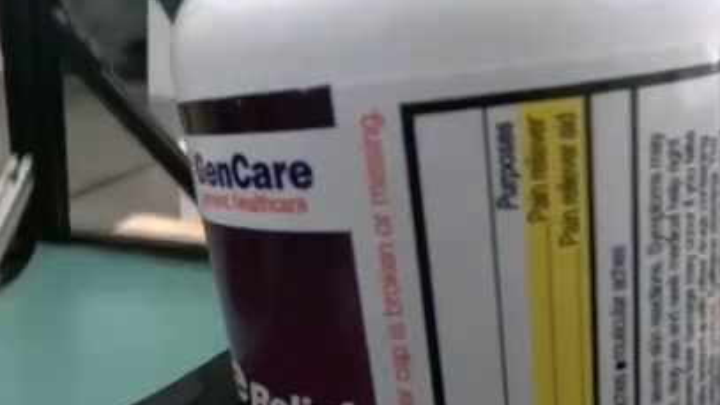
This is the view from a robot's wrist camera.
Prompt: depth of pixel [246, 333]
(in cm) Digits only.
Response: 6

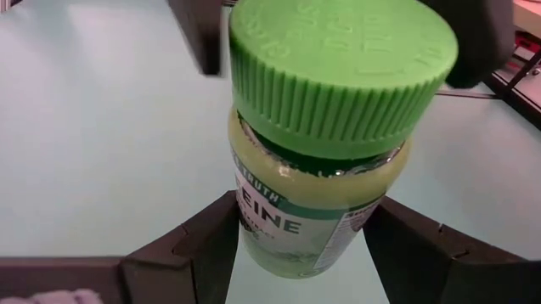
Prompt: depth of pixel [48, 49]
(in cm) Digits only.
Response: 32

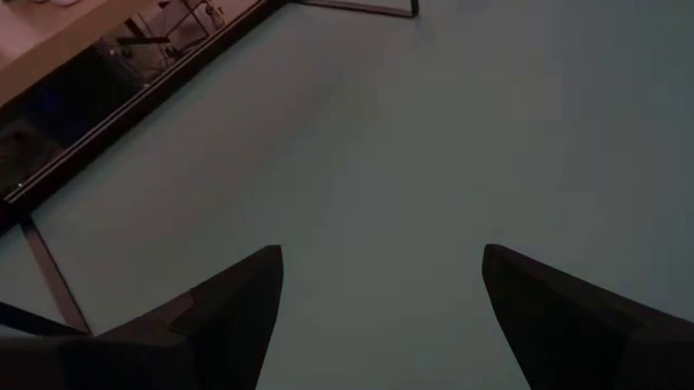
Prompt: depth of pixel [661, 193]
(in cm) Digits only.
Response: 19

